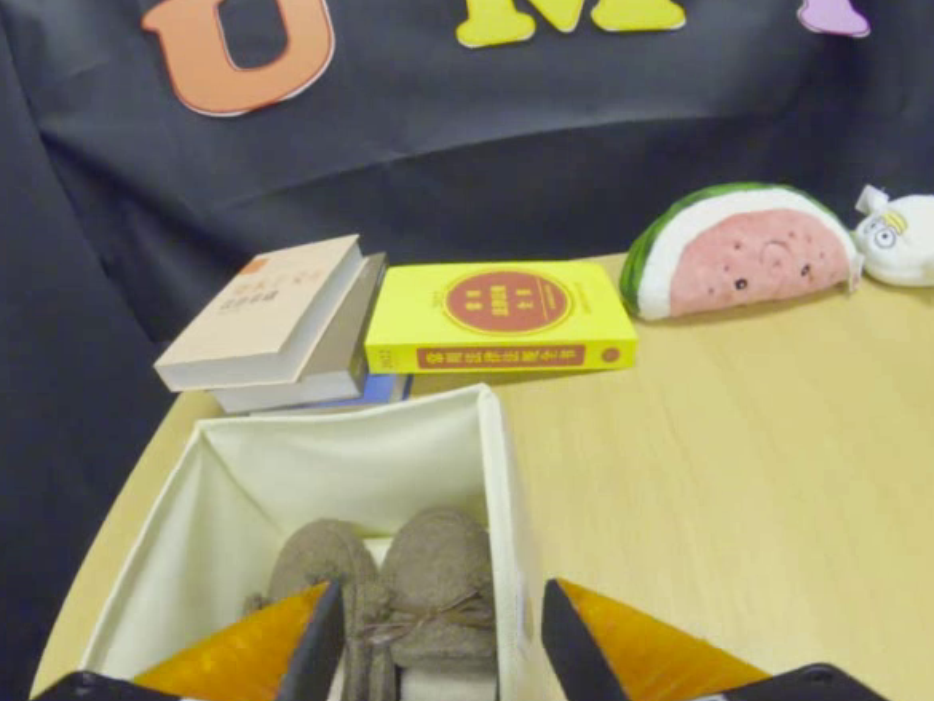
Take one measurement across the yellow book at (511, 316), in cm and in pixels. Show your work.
True span ≈ 25.9 cm
Endpoints: (370, 320), (625, 314)
Apparent span = √((625 - 370)² + (320 - 314)²) = 255 px
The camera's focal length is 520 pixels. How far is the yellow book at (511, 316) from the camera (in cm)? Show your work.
Depth = focal length × true span / apparent span = 520 × 25.9 / 255 = 52.8 cm
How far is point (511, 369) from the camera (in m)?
0.492
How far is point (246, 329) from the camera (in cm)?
48.4
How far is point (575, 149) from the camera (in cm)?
71.9
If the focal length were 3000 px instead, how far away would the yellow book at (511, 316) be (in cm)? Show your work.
Depth = focal length × true span / apparent span = 3000 × 25.9 / 255 = 304.7 cm
